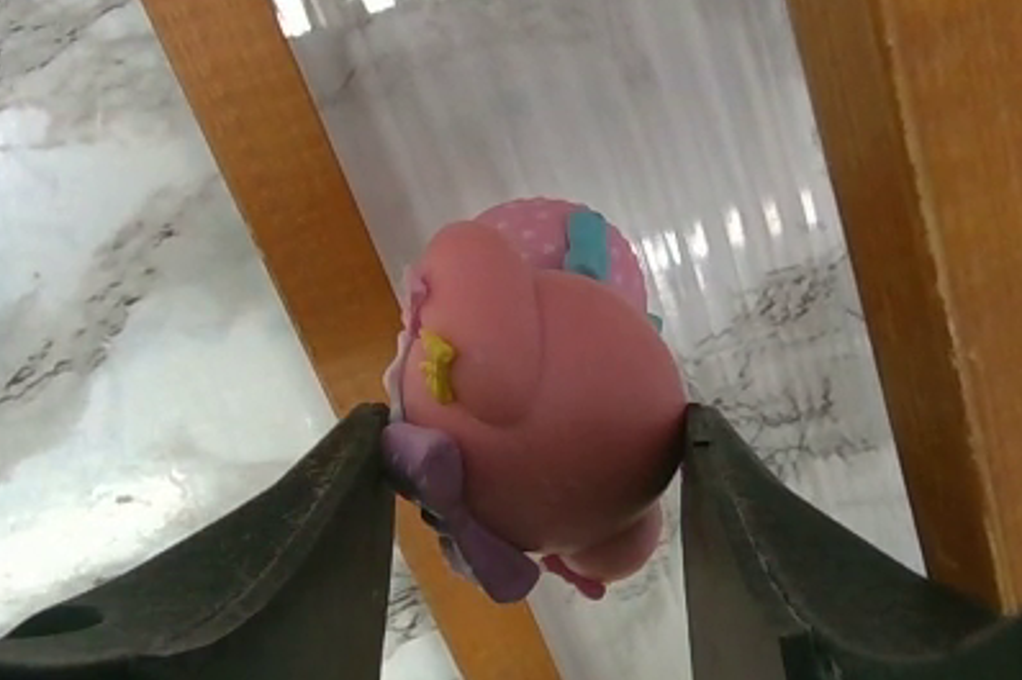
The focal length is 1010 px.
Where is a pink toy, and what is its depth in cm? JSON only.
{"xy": [532, 442], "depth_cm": 13.4}
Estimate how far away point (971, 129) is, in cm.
6.6
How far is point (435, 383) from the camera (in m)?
0.132
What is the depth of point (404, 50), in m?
0.207
